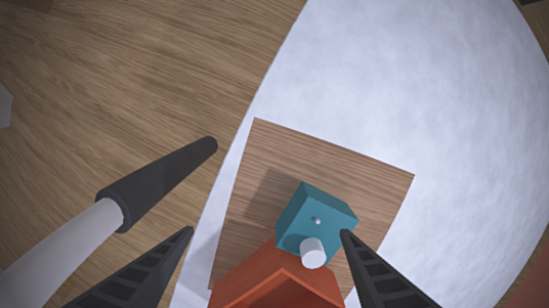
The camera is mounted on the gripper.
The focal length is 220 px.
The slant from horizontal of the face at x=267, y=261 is 90°.
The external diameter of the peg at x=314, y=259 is 30 millimeters.
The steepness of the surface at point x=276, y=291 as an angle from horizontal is 0°.
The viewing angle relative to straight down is 12°.
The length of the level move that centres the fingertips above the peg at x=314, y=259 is 128 millimeters.
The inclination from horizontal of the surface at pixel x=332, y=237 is 0°.
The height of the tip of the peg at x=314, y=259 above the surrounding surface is 28 millimeters.
